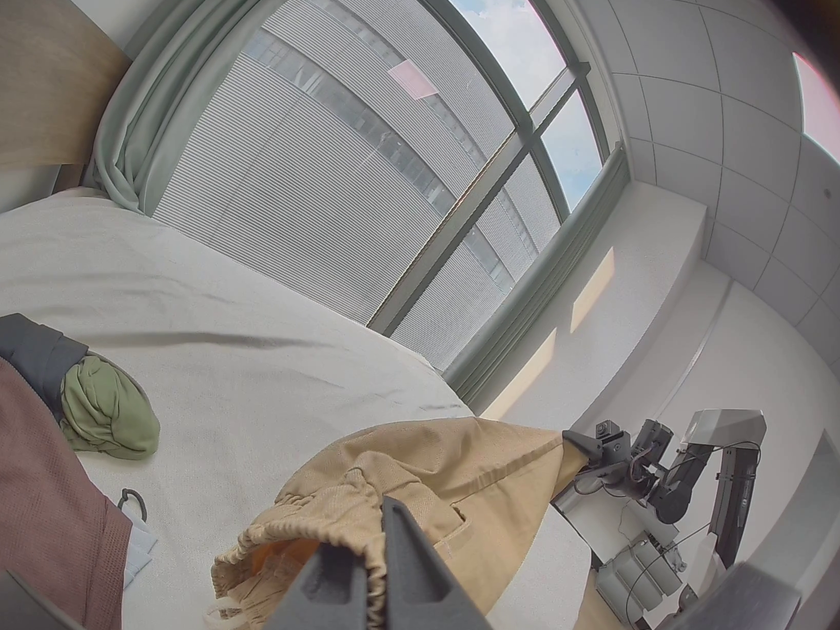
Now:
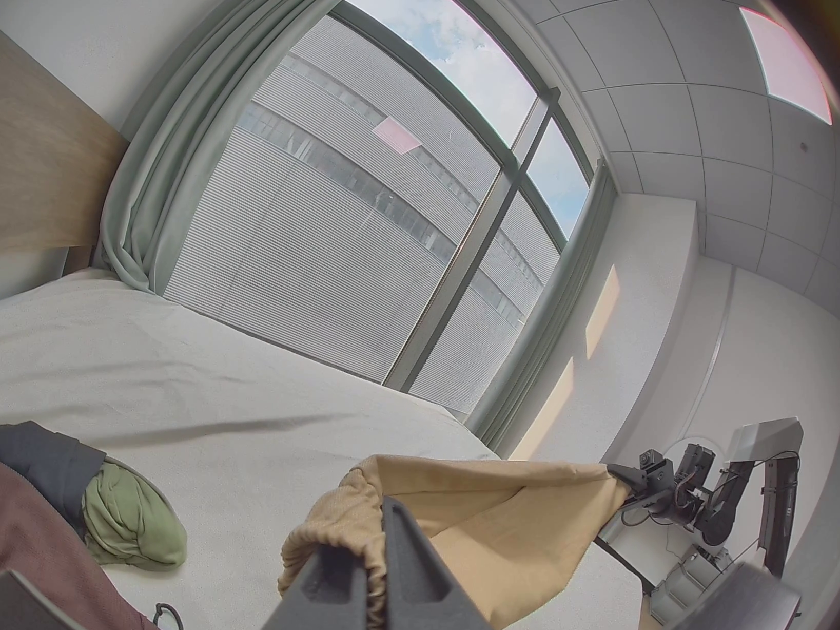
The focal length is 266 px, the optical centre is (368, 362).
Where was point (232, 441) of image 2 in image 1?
[212, 351]
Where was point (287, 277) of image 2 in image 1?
[280, 207]
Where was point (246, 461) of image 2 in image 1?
[223, 370]
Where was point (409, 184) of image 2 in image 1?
[417, 127]
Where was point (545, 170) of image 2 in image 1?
[563, 142]
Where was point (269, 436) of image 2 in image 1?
[248, 351]
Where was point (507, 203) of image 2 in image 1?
[515, 164]
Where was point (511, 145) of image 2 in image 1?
[530, 107]
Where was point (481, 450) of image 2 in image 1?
[455, 401]
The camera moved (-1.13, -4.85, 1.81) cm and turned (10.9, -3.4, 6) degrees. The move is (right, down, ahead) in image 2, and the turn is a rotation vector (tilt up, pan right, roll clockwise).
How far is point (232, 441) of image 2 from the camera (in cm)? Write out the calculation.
In image 1: (212, 351)
Lens distortion: too large to triangulate
Depth by eye ≈ 43.6 cm
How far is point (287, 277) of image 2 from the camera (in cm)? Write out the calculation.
In image 1: (280, 207)
Lens distortion: too large to triangulate
Depth by eye ≈ 117.1 cm
